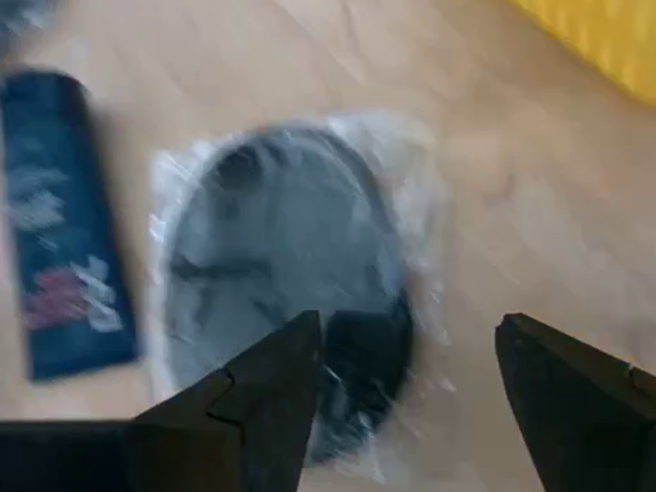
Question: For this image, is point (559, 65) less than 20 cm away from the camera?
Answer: Yes

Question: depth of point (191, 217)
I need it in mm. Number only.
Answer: 151

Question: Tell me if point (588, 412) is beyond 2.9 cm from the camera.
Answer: Yes

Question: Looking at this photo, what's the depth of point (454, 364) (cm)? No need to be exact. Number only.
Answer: 11

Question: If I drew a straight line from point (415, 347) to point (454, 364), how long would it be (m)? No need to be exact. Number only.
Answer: 0.01

